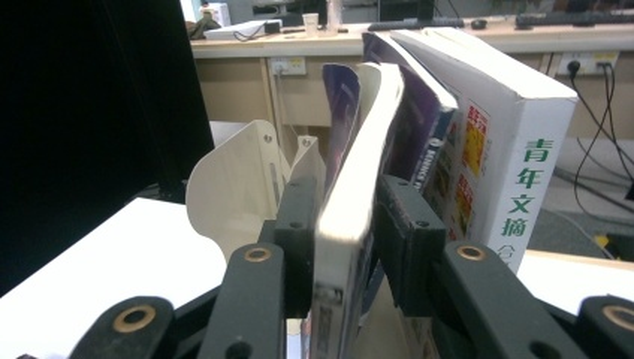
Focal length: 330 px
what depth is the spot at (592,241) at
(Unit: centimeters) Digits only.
130.2
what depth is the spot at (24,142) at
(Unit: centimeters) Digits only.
106.7
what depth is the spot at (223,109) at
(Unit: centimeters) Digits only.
175.6
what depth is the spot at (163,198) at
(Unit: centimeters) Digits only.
158.6
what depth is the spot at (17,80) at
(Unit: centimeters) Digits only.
102.7
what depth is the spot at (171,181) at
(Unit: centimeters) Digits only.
154.7
